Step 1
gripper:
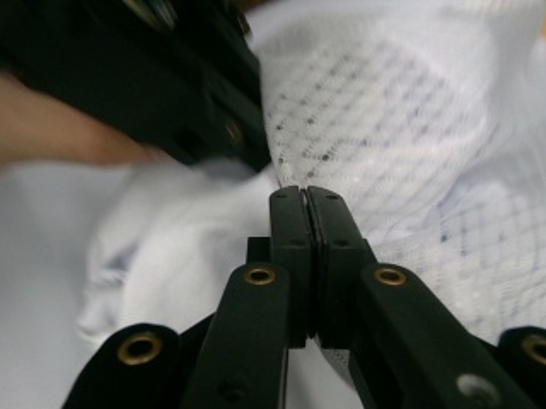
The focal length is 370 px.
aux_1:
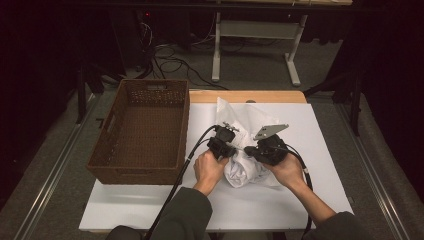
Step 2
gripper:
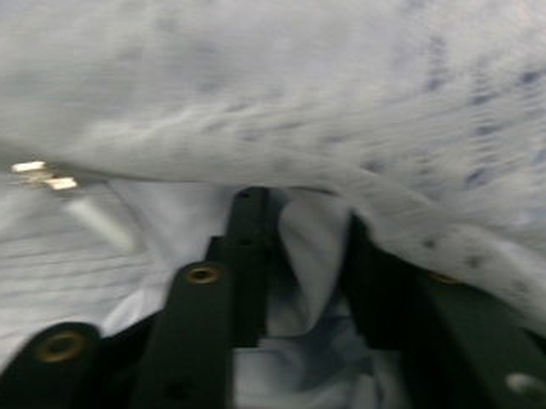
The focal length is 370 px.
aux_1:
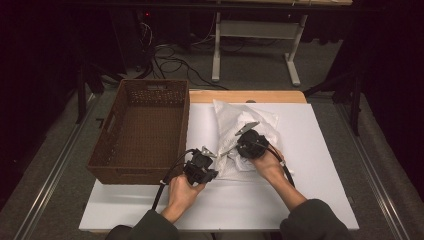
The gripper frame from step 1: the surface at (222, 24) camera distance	13 cm
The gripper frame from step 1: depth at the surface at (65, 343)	19 cm
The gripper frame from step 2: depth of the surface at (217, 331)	6 cm
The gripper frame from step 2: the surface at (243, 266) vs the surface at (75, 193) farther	the surface at (75, 193)
